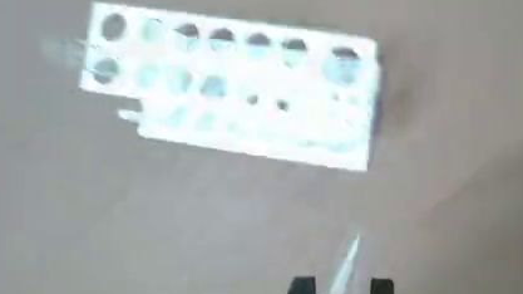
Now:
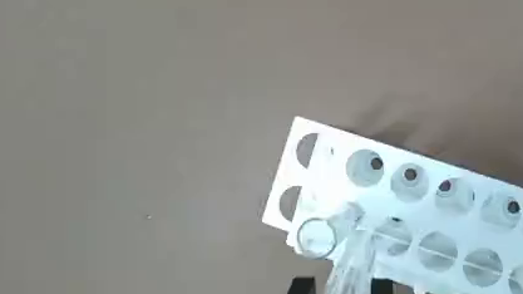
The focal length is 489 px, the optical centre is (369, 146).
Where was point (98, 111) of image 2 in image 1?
out of view
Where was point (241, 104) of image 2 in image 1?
hidden
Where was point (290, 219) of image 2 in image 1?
[105, 79]
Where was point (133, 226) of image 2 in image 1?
[14, 127]
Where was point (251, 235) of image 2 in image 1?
[110, 126]
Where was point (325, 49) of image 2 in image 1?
out of view
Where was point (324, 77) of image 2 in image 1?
out of view
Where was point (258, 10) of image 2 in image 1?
out of view
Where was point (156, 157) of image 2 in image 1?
[31, 68]
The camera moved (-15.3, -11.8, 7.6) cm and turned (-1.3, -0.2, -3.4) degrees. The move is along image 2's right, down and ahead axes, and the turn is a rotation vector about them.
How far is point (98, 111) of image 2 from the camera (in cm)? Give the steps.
Match in image 1: out of view, so can't triangulate
Depth by eye ≈ 40.9 cm
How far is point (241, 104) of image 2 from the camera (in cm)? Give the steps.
Match in image 1: hidden, so can't triangulate
Depth by eye ≈ 39.9 cm
